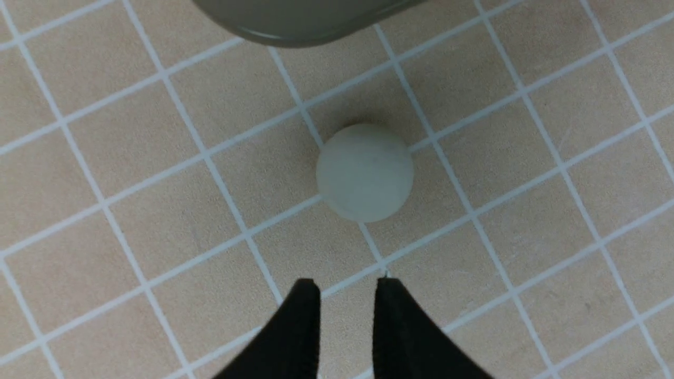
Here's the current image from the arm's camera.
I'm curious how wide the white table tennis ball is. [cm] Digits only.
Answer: 3.8
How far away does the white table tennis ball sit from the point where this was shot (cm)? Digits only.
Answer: 18.1
